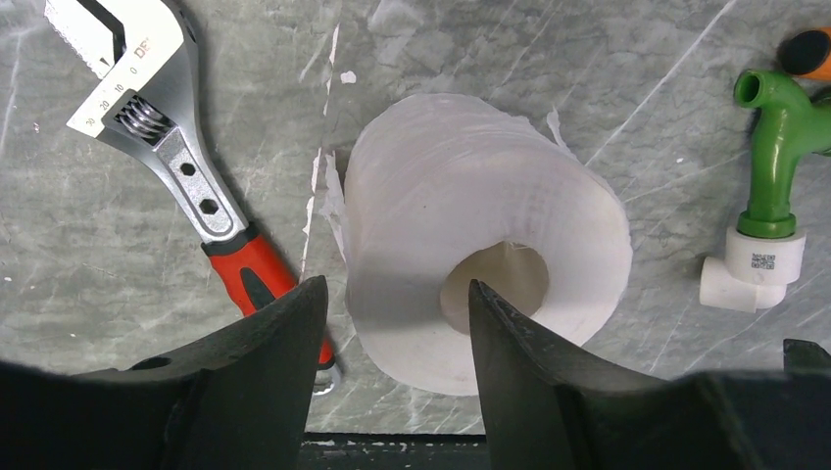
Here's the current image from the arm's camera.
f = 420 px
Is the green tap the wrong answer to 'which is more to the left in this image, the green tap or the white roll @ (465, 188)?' Yes.
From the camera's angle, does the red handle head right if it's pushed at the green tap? Yes.
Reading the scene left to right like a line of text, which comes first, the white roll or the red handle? The red handle.
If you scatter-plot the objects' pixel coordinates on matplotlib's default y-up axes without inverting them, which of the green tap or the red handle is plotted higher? The red handle.
